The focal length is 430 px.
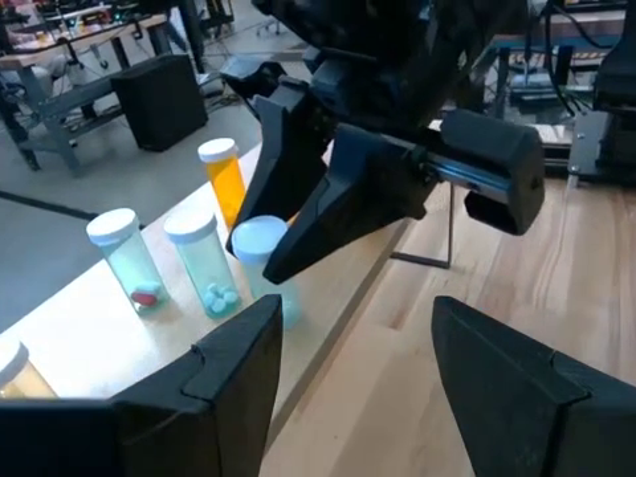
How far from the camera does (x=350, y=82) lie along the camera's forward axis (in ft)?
0.668

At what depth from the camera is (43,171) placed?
11.018 ft

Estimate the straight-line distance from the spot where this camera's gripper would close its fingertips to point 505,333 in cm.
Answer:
3.6

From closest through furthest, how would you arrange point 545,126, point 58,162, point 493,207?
point 493,207, point 545,126, point 58,162

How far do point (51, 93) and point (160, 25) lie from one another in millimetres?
1107

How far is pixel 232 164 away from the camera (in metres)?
0.309

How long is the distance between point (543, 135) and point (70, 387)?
70.0 cm

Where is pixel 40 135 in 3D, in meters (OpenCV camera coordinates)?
(-2.202, -0.814, 3.425)

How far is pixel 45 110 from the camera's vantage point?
303.4 centimetres

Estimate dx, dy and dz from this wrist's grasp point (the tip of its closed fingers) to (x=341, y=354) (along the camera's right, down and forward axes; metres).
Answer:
(0.009, 0.088, 0.289)

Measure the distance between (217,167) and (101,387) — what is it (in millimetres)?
158

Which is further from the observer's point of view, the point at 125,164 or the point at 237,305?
the point at 125,164

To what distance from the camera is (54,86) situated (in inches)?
129.36

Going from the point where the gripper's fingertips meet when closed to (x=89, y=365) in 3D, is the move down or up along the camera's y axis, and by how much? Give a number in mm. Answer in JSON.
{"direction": "down", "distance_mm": 49}

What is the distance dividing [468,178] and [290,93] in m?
0.104

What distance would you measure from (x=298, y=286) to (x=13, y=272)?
2498mm

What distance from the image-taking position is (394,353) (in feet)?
1.272

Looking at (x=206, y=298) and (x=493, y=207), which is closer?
(x=493, y=207)

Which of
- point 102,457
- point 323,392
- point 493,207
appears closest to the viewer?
point 102,457

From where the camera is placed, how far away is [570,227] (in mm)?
490

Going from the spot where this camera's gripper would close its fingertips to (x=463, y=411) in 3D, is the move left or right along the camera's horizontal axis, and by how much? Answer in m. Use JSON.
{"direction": "right", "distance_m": 0.018}

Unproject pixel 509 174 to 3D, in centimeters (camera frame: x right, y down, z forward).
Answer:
(7.4, -2.5, 16.5)

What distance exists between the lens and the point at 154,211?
253.0cm

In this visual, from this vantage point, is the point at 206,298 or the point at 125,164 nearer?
the point at 206,298

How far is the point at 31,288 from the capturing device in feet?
6.775

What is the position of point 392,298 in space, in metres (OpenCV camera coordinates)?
(0.078, 0.063, 0.446)
